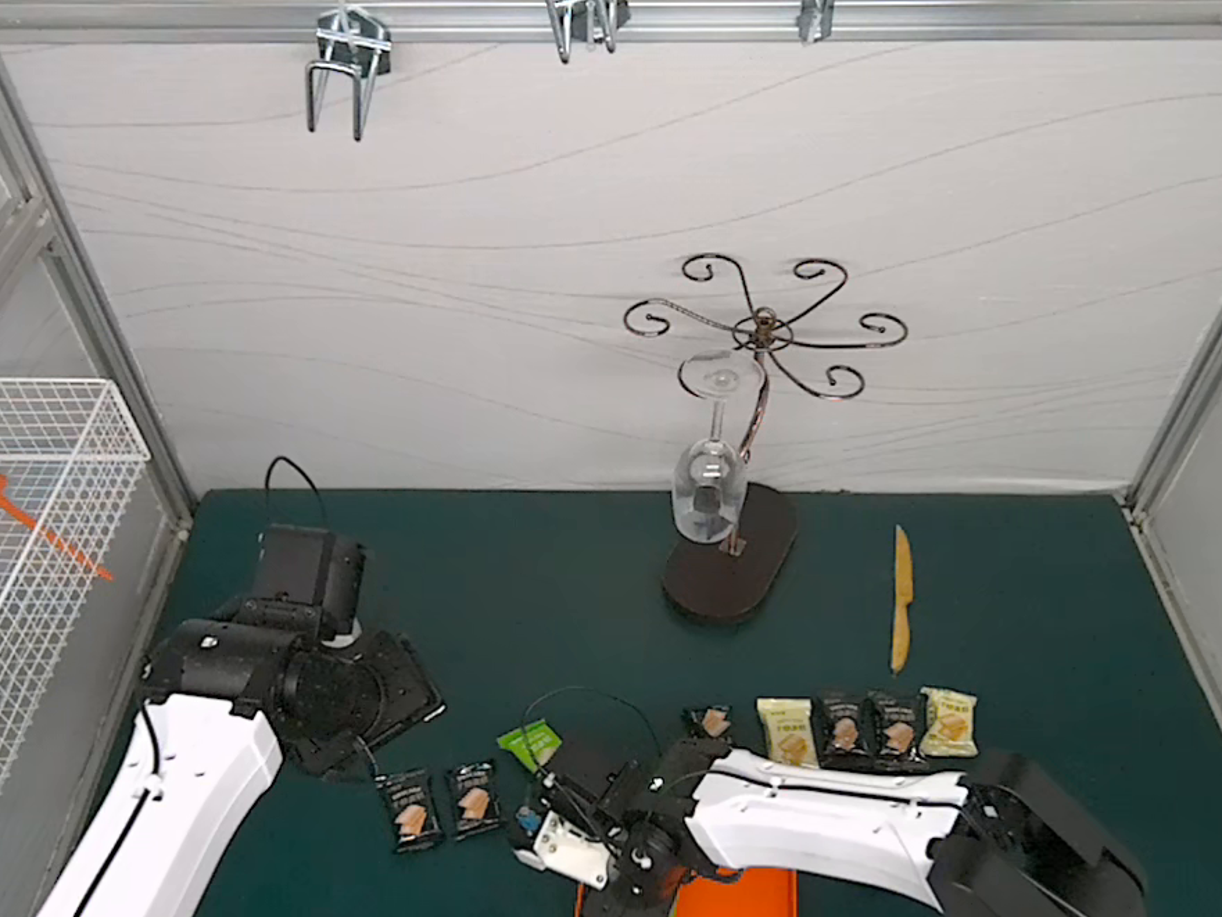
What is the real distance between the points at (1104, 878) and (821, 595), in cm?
62.4
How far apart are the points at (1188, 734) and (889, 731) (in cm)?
31.2
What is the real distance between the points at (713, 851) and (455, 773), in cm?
39.9
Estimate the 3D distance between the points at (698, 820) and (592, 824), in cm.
12.4
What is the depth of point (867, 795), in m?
0.576
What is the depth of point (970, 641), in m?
1.104
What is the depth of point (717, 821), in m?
0.636
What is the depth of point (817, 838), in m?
0.580
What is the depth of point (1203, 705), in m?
1.058
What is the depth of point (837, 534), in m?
1.193
